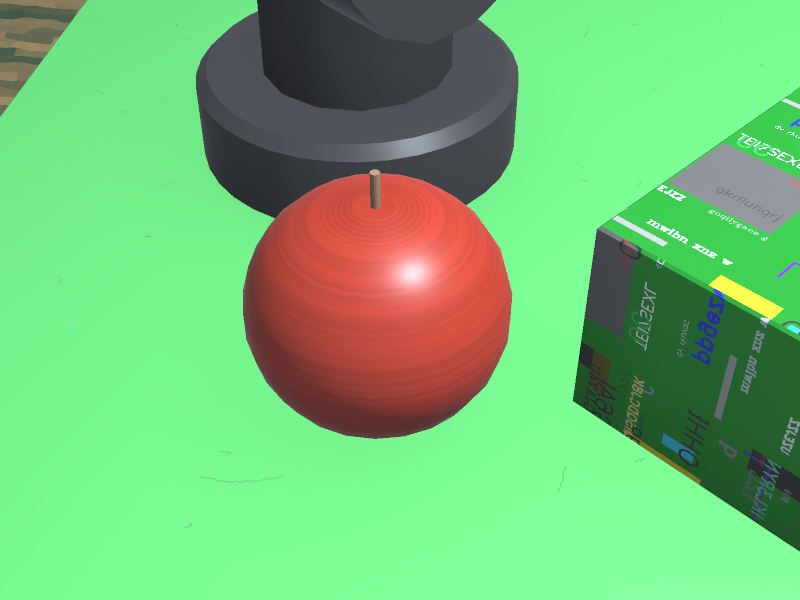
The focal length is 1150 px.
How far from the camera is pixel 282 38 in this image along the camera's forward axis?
36.5 cm

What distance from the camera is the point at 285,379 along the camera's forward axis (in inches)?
11.23

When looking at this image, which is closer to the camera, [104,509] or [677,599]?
[677,599]

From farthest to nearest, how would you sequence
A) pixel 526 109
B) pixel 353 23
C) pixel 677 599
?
1. pixel 526 109
2. pixel 353 23
3. pixel 677 599

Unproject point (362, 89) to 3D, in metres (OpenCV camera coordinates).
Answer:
(-0.012, -0.067, 0.367)

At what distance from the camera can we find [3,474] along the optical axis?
0.30 m

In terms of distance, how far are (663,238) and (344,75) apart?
131 millimetres

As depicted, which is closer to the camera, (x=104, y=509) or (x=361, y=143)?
(x=104, y=509)

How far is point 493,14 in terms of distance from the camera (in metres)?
0.49

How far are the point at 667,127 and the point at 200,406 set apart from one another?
0.687 feet

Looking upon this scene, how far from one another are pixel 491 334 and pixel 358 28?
118 mm

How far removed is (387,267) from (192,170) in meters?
0.16

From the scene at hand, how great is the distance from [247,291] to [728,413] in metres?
0.12

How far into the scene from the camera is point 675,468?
30.4 cm

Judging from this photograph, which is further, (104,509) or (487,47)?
(487,47)

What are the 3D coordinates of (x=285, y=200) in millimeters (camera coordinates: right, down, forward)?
(-37, -32, 373)

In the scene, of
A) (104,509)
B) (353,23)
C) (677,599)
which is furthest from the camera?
(353,23)

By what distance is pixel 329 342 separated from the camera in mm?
273

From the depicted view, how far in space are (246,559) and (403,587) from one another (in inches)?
1.56

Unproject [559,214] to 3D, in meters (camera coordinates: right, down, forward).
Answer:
(0.054, -0.029, 0.388)

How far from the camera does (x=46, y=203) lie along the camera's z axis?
0.39 m

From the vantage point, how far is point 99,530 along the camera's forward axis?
29.1 centimetres

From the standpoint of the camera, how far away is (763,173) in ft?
0.98
